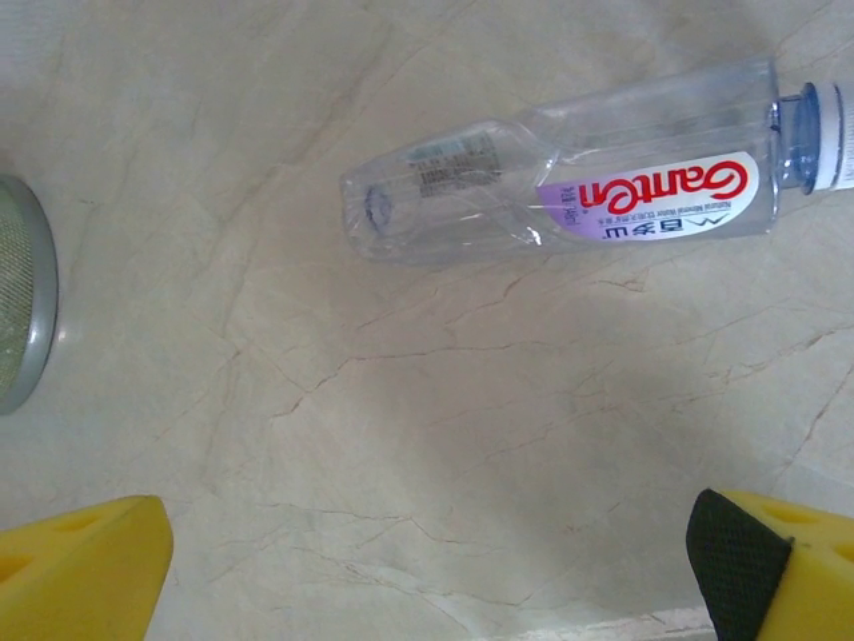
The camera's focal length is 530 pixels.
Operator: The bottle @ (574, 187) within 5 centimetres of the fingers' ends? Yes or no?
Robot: no
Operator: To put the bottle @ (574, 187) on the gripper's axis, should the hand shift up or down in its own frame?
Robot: up
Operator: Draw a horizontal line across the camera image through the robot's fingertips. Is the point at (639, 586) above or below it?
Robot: below
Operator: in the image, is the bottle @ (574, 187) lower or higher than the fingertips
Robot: higher
